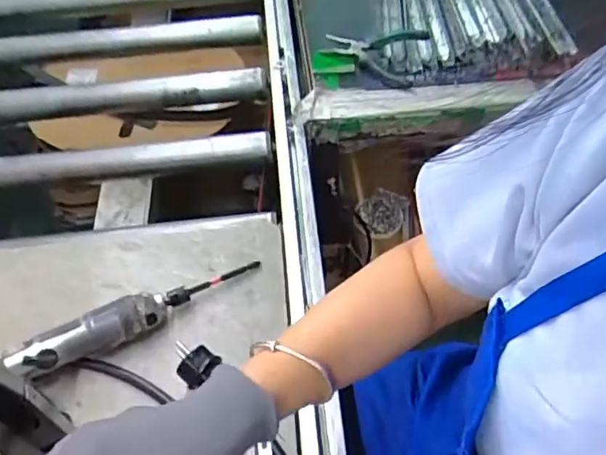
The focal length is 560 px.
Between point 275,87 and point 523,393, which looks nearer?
point 523,393

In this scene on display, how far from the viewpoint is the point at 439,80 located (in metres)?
0.771

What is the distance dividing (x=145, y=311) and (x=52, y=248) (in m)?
0.183

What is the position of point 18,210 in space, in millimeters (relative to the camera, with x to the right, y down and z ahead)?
(-714, -43, 1435)

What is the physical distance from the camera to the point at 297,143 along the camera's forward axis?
763 mm

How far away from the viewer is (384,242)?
1077mm

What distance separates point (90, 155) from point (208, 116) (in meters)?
0.323

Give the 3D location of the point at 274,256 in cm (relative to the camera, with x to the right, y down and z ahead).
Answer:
(-3.2, 3.3, 62.9)

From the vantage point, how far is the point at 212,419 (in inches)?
12.39

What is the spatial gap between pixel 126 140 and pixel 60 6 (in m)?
0.274

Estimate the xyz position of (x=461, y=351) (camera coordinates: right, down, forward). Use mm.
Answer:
(171, 134, 599)

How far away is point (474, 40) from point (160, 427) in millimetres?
679

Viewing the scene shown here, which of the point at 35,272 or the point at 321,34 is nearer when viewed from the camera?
the point at 35,272

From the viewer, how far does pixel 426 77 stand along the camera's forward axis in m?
0.776

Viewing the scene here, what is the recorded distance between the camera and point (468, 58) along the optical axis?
0.780 meters

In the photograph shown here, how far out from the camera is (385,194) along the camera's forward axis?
3.681ft

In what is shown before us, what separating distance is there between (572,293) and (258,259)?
1.344ft

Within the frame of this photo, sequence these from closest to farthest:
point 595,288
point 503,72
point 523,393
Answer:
point 595,288, point 523,393, point 503,72

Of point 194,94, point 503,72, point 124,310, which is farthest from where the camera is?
point 194,94

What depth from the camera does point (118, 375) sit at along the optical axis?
1.814 ft

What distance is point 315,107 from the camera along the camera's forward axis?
29.50 inches

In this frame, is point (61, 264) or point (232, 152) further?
point (232, 152)

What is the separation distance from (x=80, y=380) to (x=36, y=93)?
49.9 centimetres
